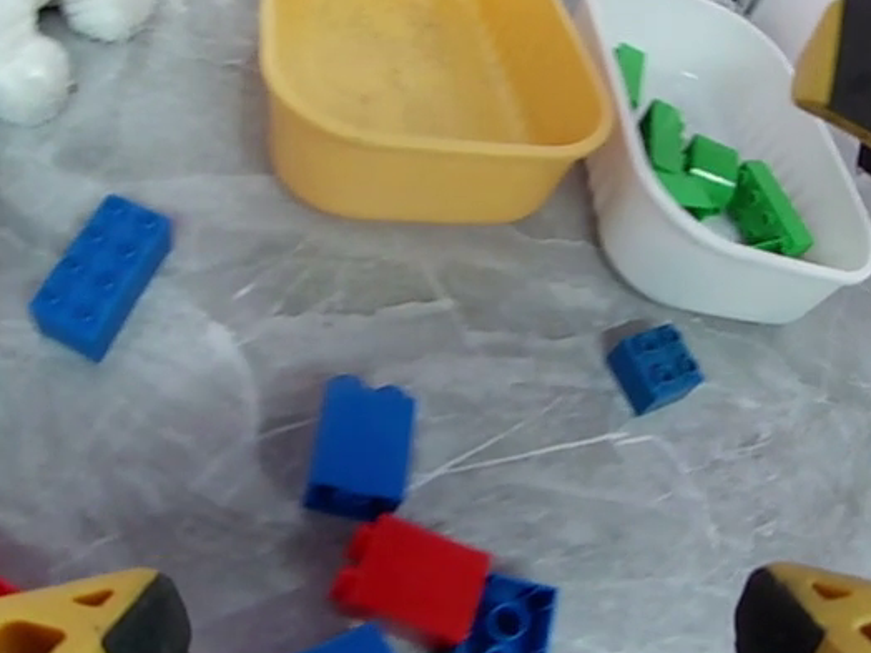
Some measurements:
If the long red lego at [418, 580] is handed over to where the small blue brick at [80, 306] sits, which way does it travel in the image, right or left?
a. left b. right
a
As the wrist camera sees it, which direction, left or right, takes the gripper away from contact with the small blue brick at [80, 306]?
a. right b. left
a
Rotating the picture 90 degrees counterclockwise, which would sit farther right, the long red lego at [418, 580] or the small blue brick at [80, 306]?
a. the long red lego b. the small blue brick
a
